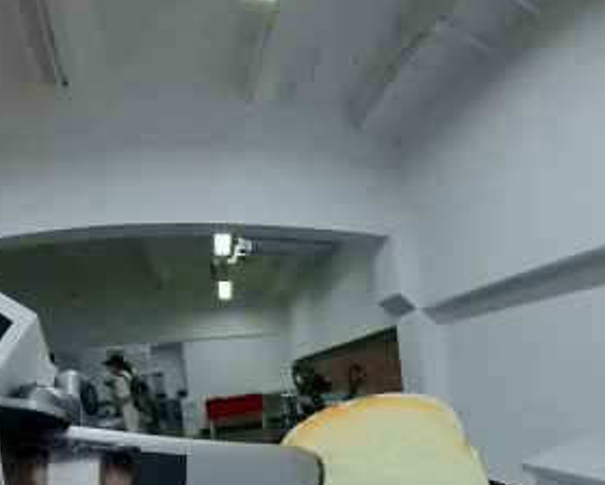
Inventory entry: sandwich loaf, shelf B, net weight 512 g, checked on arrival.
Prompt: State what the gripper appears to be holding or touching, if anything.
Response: The gripper appears to be holding or touching a pale yellow slice of bread with a browned crust.

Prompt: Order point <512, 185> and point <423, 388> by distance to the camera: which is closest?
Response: point <512, 185>

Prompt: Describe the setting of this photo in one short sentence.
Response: It is an indoor room with white walls and a wide opening into a larger workspace.

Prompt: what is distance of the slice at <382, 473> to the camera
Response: approximately 0.13 m

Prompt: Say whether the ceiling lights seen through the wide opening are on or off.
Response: They are on.

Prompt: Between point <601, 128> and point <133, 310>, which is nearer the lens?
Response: point <601, 128>

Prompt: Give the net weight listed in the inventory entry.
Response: 512 g

